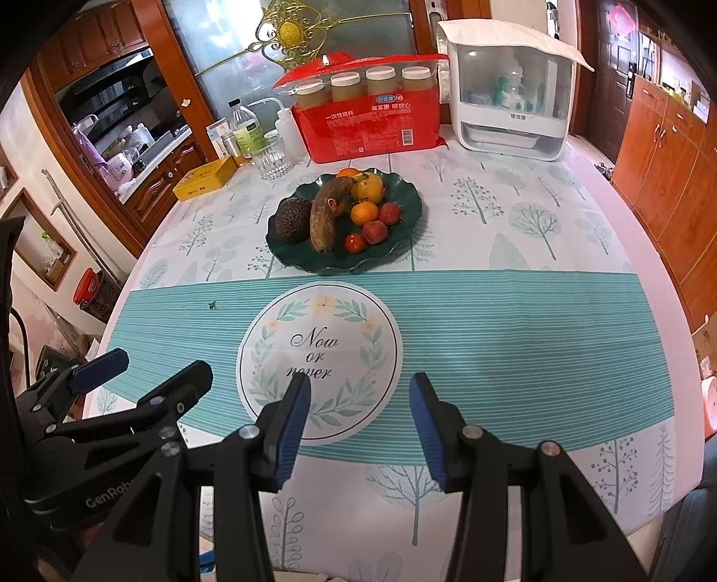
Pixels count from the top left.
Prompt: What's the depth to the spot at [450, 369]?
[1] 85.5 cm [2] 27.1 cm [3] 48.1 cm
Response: [2] 27.1 cm

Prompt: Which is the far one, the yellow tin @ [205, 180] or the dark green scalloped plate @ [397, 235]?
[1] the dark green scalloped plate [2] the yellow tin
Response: [2] the yellow tin

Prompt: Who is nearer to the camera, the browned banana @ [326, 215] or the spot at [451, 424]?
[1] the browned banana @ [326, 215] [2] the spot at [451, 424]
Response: [2] the spot at [451, 424]

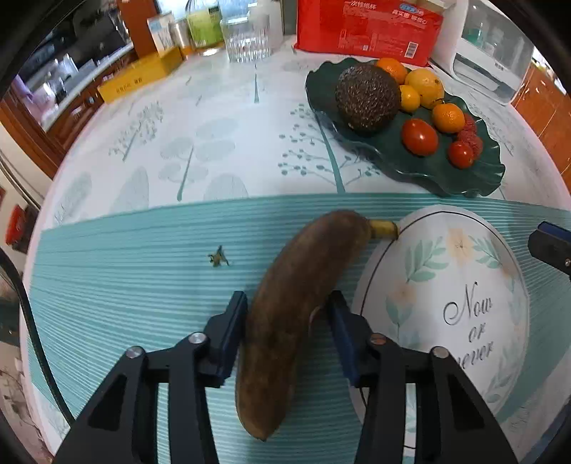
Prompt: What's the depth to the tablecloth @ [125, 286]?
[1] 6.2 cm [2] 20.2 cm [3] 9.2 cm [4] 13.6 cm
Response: [4] 13.6 cm

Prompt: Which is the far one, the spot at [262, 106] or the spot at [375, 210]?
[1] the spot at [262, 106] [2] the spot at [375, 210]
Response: [1] the spot at [262, 106]

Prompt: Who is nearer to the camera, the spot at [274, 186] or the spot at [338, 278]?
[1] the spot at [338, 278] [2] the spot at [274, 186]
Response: [1] the spot at [338, 278]

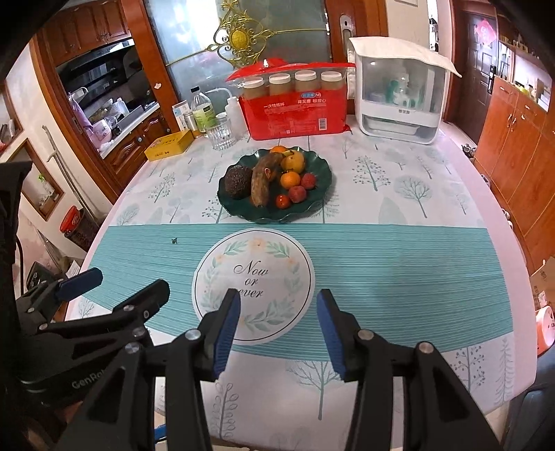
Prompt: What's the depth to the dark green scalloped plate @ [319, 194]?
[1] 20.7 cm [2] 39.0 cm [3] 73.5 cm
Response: [2] 39.0 cm

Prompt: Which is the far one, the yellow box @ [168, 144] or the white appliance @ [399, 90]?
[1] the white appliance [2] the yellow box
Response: [2] the yellow box

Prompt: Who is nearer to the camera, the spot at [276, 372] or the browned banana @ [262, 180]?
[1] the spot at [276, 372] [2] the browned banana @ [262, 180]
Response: [1] the spot at [276, 372]

